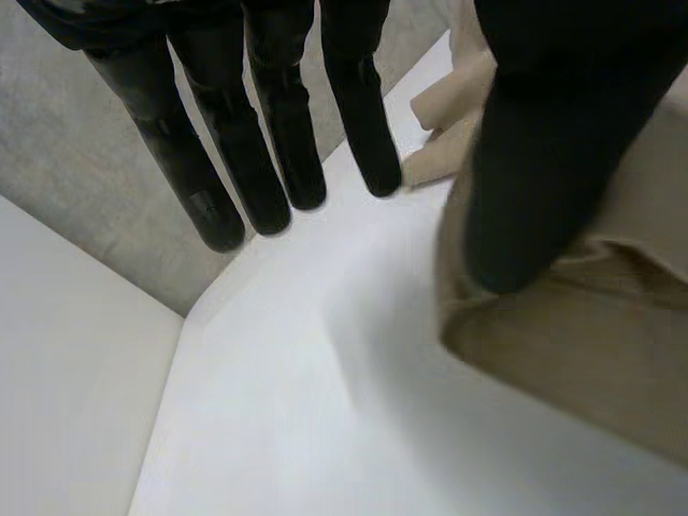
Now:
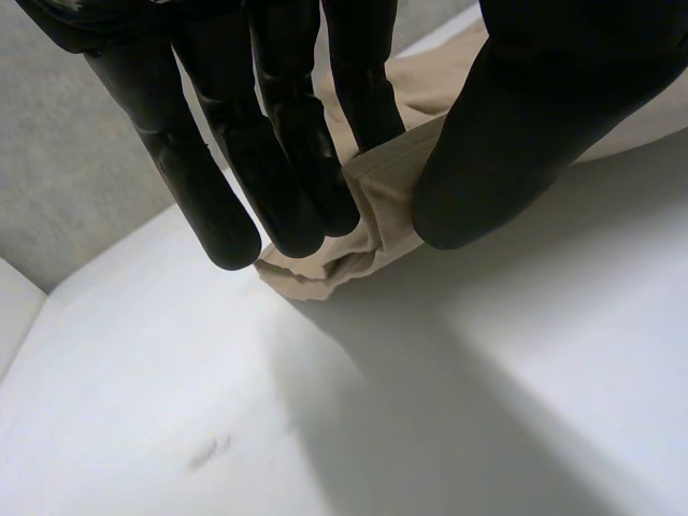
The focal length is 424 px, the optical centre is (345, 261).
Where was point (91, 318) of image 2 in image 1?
[236, 339]
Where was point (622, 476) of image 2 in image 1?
out of view
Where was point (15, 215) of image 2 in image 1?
[138, 236]
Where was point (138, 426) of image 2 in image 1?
out of view
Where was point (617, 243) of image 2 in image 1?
out of view
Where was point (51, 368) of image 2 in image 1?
[201, 411]
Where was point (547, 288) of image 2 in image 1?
out of view
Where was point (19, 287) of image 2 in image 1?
[155, 314]
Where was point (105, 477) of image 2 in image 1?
out of view
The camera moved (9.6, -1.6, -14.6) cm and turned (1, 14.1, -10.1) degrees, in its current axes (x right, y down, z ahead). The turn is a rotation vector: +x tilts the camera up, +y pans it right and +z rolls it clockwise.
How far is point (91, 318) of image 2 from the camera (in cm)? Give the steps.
Match in image 1: (236, 339)
Lens distortion: small
With the camera's turn undone = (236, 339) rotated by (-1, -14.1, 10.1) degrees = (100, 323)
Parallax in x = 100 - 91 = 9 px, too small to triangulate
Depth ≈ 47.9 cm
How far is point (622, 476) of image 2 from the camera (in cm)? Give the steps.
Match in image 1: out of view, so can't triangulate
Depth ≈ 13.5 cm
